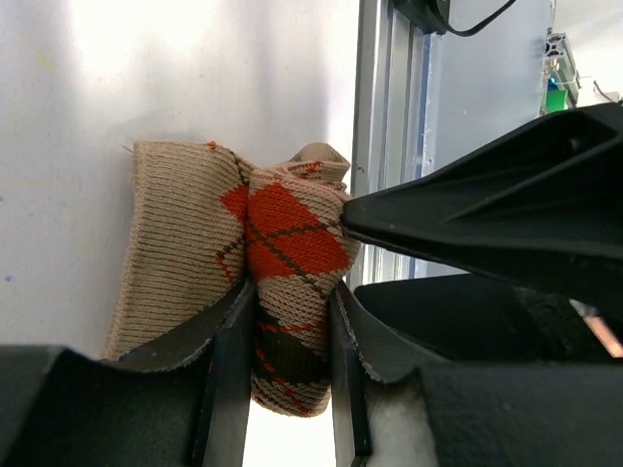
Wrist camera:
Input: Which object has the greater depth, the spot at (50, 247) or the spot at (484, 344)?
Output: The spot at (484, 344) is further away.
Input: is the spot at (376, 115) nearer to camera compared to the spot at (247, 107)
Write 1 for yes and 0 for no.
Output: 0
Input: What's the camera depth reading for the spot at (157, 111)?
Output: I'd estimate 12.5cm.
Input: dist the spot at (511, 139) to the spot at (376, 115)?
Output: Just about 11.5cm.
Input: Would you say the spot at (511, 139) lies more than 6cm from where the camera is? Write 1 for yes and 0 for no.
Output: 1
